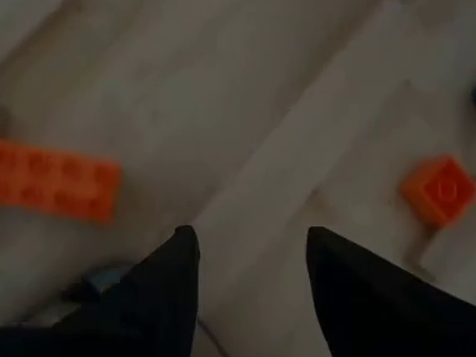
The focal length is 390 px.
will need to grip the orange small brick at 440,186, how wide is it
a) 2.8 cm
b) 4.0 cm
b
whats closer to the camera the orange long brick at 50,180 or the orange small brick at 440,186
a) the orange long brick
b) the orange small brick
a
